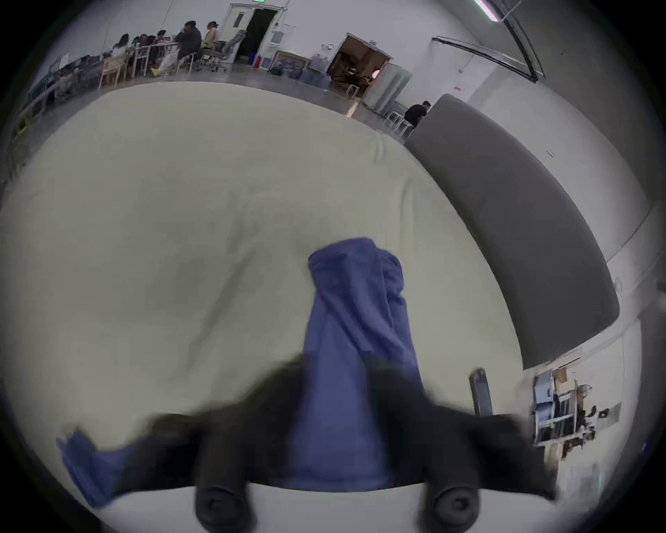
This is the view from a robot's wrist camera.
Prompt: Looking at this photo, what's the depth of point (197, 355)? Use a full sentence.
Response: Point (197, 355) has a depth from the camera of 16.0 centimetres.

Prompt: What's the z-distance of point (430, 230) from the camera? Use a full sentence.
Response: Measured from the camera, point (430, 230) is 53.8 centimetres away.

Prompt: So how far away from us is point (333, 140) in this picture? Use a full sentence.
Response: The image puts point (333, 140) at a depth of 58.7 centimetres.

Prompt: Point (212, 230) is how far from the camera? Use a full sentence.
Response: The image puts point (212, 230) at a depth of 23.8 centimetres.

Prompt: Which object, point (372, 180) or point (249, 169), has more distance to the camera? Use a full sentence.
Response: Of the two, point (372, 180) and point (249, 169), the farther is point (372, 180).

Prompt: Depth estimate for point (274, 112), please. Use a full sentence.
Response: In this image, the depth of point (274, 112) is roughly 54.2 centimetres.

